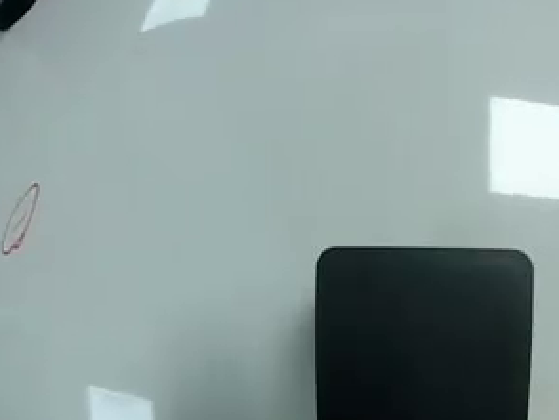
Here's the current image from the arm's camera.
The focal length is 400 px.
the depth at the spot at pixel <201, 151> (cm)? 16.3 centimetres.
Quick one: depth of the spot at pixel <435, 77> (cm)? 14.2 centimetres.
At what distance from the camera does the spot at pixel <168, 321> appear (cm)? 15.4 centimetres.
